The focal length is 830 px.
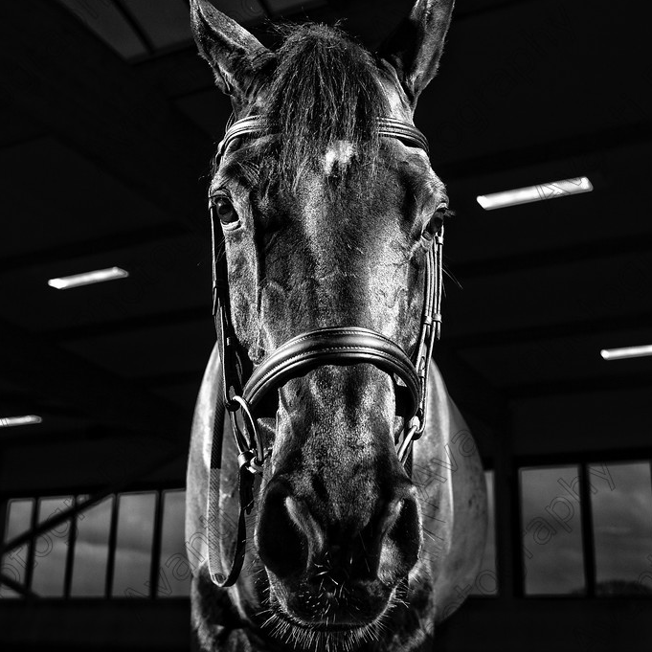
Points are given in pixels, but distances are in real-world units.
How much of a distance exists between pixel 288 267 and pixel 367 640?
1.02 m

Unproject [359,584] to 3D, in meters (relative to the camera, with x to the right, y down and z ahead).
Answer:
(0.05, 0.40, 1.30)

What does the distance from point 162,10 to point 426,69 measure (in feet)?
18.1

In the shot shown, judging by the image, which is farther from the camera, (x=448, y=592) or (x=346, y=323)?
(x=448, y=592)

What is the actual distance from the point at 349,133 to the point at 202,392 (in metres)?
1.26

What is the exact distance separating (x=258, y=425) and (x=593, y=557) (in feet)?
43.9

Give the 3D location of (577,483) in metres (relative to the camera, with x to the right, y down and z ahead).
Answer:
(4.35, 2.71, 14.43)

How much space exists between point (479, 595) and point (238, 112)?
13.2m

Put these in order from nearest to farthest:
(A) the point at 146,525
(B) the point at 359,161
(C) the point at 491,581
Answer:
1. (B) the point at 359,161
2. (C) the point at 491,581
3. (A) the point at 146,525

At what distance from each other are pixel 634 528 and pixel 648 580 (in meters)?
0.83

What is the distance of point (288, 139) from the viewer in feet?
5.22

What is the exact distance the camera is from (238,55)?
192 cm

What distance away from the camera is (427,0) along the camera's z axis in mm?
1964

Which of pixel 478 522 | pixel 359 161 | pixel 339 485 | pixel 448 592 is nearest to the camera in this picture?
pixel 339 485

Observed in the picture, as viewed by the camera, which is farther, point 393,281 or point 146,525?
point 146,525

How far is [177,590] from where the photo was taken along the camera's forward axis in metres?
17.1

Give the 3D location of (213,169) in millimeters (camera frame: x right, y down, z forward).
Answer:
(-257, -359, 1913)

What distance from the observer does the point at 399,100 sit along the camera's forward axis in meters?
1.81

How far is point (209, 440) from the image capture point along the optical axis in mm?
2310

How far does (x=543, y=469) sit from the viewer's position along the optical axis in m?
14.9

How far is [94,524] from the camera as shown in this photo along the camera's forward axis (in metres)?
18.7

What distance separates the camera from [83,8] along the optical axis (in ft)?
22.6
